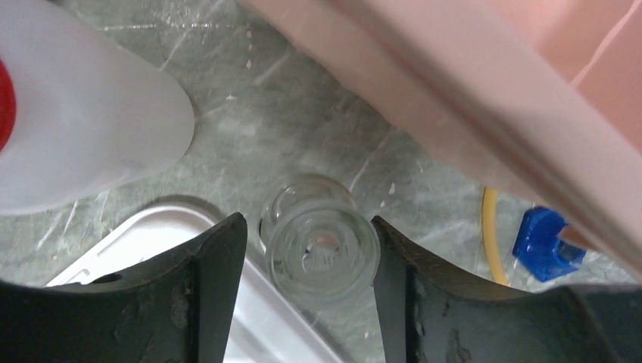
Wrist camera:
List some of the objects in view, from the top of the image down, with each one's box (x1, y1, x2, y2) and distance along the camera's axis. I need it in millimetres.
white plastic bottle: [0, 0, 195, 215]; 80 mm
white tray: [46, 203, 342, 363]; 188 mm
blue plastic part: [513, 207, 586, 282]; 216 mm

